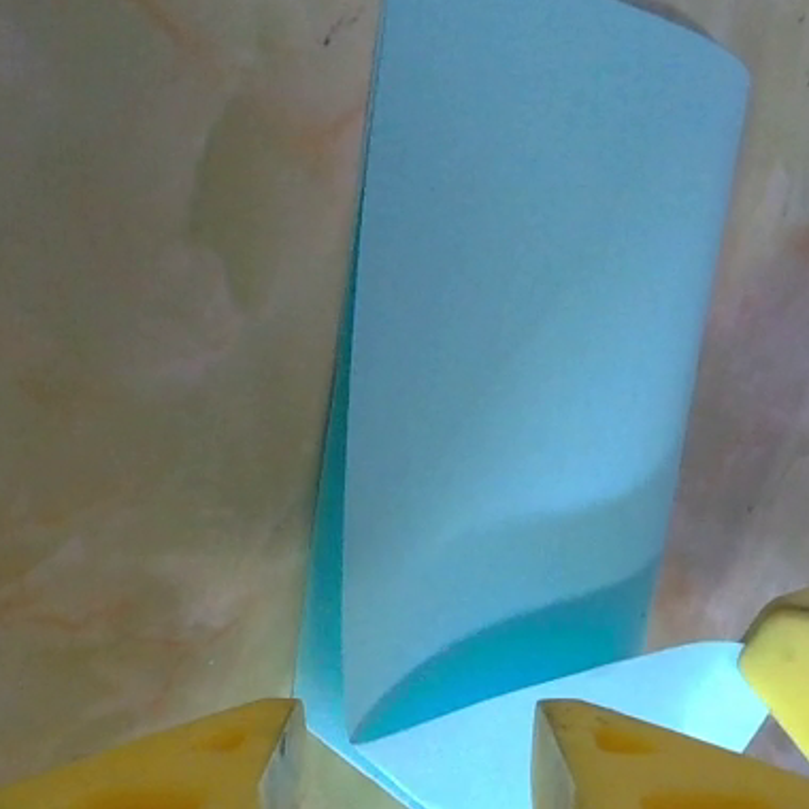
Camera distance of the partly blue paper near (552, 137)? It's roughly 11.8 centimeters from the lens.
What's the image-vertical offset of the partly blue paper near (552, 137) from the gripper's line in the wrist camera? Move 5.0 centimeters up.
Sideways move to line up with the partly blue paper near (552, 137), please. 1.8 centimeters right.
